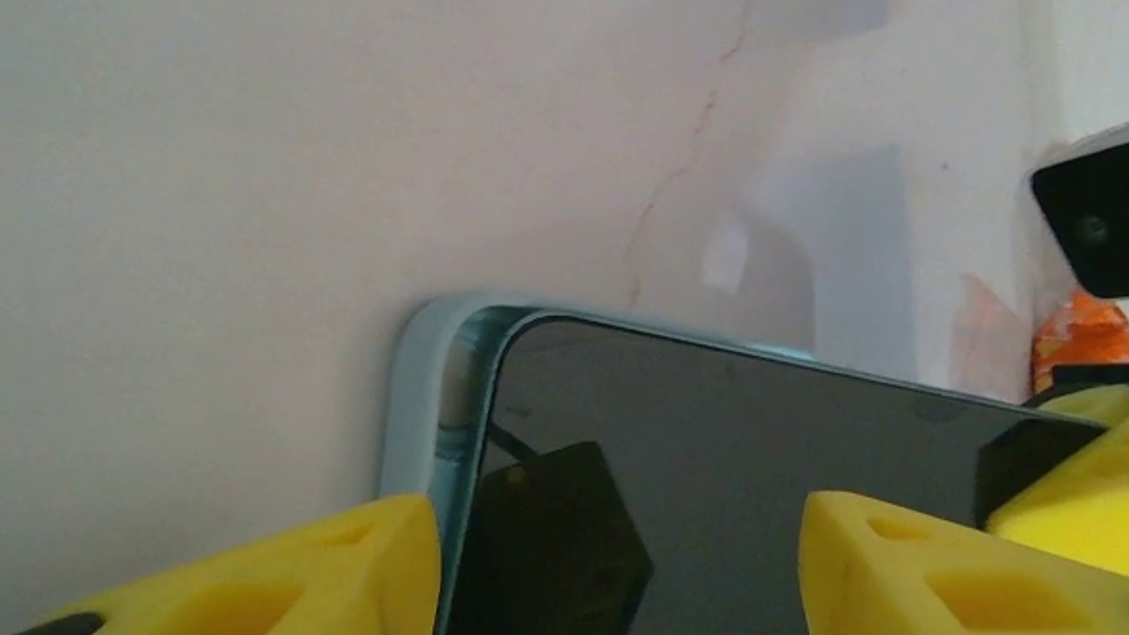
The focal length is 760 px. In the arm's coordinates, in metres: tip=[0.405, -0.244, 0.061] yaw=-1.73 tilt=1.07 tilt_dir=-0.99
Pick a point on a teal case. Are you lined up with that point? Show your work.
Teal case: at (427, 406)
Going straight down, the gripper lands at: (462, 511)
Offset right in the image ≈ -0.001 m
Offset up in the image ≈ 0.015 m
Image right, in the arm's axes = (cos(yaw), sin(yaw)) = (cos(-1.73), sin(-1.73)) = (-0.159, -0.987)
Image up, in the arm's axes = (-sin(yaw), cos(yaw)) = (0.987, -0.159)
Move = offset right * image right + offset up * image up = -0.001 * (-0.159, -0.987) + 0.015 * (0.987, -0.159) = (0.015, -0.001) m
New position = tip + move = (0.405, -0.244) + (0.015, -0.001) = (0.420, -0.245) m
Length of the move = sqrt(0.015^2 + (-0.001)^2) = 0.015 m
Lined up (within 0.02 m)? 0.015 < 0.02, so yes
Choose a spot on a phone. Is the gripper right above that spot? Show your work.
Phone: at (760, 503)
Going straight down, the gripper lands at: (462, 511)
Offset right in the image ≈ 0.053 m
Offset up in the image ≈ -0.004 m
Image right, in the arm's axes = (cos(yaw), sin(yaw)) = (cos(-1.73), sin(-1.73)) = (-0.159, -0.987)
Image up, in the arm's axes = (-sin(yaw), cos(yaw)) = (0.987, -0.159)
Move = offset right * image right + offset up * image up = 0.053 * (-0.159, -0.987) + (-0.004) * (0.987, -0.159) = (-0.012, -0.052) m
New position = tip + move = (0.405, -0.244) + (-0.012, -0.052) = (0.393, -0.296) m
Length of the move = sqrt((-0.012)^2 + (-0.052)^2) = 0.053 m
Lined up (within 0.02 m)? 0.053 >= 0.02, so no
